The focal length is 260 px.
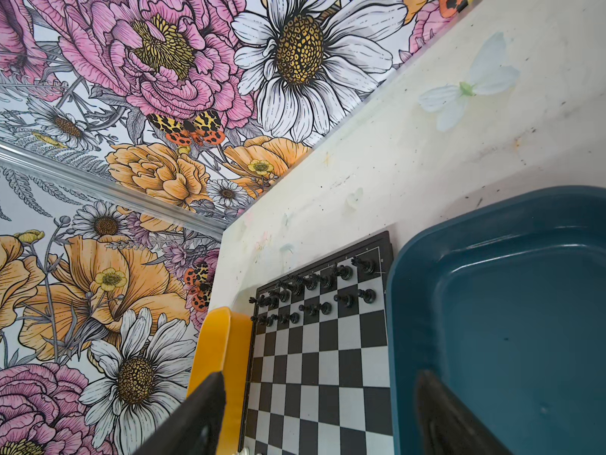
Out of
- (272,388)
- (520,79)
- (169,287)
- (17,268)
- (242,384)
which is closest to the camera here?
(520,79)

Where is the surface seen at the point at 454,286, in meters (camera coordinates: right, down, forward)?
(0.147, 0.054, 0.233)

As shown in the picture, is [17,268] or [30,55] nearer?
[30,55]

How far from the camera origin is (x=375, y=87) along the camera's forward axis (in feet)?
1.580

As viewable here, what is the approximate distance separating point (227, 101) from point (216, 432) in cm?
54.9

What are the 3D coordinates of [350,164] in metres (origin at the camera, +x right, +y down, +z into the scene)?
(0.084, -0.100, 0.443)

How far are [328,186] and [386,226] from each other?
16.8 centimetres

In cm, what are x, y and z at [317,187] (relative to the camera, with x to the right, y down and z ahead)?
(3.0, -7.0, 50.3)

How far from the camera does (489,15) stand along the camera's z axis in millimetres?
314

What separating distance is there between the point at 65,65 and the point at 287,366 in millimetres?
624

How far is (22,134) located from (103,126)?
207 mm

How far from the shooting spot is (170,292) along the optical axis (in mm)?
798

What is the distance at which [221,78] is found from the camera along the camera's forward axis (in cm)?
49.1

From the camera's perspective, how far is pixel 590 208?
5.80 inches

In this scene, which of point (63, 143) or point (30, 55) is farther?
point (63, 143)

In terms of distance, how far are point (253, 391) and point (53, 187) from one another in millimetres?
734

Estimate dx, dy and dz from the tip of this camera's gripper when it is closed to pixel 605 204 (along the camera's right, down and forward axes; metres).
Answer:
(0.172, -0.068, 0.047)

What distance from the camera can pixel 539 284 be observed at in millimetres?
187

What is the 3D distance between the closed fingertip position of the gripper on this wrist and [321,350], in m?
0.256

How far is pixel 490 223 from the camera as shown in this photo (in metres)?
0.186

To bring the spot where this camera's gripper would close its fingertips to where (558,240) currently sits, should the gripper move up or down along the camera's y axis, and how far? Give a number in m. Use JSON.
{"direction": "up", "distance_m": 0.046}

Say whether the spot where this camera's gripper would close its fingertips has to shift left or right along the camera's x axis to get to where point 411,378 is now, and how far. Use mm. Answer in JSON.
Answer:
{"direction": "right", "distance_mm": 82}

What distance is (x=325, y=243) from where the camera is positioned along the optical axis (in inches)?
16.86

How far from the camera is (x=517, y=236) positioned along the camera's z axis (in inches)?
7.52

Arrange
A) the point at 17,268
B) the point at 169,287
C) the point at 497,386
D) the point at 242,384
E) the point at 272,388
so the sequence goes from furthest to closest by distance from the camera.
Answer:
1. the point at 169,287
2. the point at 17,268
3. the point at 242,384
4. the point at 272,388
5. the point at 497,386

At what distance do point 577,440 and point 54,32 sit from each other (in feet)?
2.548

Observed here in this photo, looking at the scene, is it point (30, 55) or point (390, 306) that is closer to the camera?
point (390, 306)
